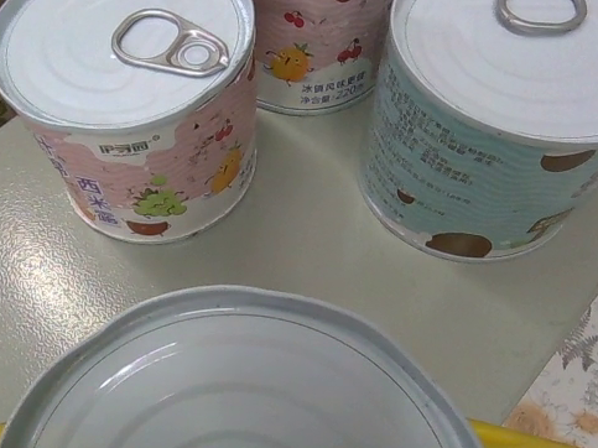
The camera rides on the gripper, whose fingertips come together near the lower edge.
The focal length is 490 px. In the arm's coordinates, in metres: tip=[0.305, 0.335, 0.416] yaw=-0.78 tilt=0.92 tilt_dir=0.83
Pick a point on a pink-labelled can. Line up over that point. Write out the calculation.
Pink-labelled can: at (321, 10)
Going straight down, the gripper lands at: (233, 441)
Gap right in the image: about 0.030 m
Gap up in the image: about 0.126 m
Image right, in the arm's axes = (cos(yaw), sin(yaw)) = (cos(-0.78), sin(-0.78)) = (0.711, -0.703)
Image up, in the arm's axes = (-sin(yaw), cos(yaw)) = (0.703, 0.711)
Move = gap right * image right + gap up * image up = 0.030 * (0.711, -0.703) + 0.126 * (0.703, 0.711) = (0.110, 0.068) m
New position = tip + move = (0.305, 0.335) + (0.110, 0.068) = (0.415, 0.403) m
Length of the move = sqrt(0.110^2 + 0.068^2) = 0.129 m
Lined up already (within 0.02 m)? 0.129 >= 0.02, so no
